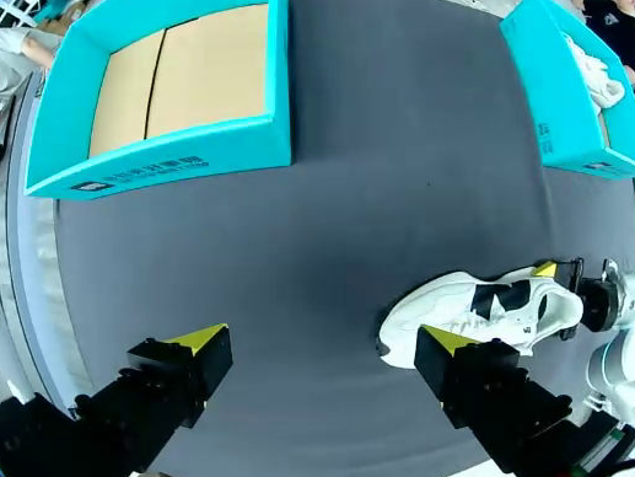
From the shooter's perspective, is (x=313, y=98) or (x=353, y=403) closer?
(x=313, y=98)

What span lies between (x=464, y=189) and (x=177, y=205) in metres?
0.381

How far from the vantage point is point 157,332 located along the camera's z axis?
0.320 metres

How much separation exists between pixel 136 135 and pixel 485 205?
51.0 centimetres

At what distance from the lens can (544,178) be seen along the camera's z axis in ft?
0.970

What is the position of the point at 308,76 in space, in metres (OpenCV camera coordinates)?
(-0.013, -0.210, 0.291)

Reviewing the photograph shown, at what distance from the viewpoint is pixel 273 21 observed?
0.514ft

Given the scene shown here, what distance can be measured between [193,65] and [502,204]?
49.5cm

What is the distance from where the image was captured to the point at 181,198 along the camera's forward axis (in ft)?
1.001

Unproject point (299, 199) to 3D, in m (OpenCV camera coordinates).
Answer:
(-0.022, -0.046, 0.304)

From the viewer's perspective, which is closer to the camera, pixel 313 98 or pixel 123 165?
pixel 123 165

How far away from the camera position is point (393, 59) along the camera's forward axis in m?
0.288

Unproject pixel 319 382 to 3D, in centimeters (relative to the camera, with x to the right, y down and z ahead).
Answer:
(0.2, 20.0, 32.0)

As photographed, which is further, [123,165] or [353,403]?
[353,403]

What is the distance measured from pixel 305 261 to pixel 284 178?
0.101 m

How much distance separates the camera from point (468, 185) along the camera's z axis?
0.983 feet

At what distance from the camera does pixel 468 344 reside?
0.071 m

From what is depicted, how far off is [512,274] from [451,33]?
1.295ft

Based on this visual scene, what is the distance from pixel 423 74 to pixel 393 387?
1.473 ft

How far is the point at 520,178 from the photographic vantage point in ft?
0.974

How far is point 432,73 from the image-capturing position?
288 millimetres
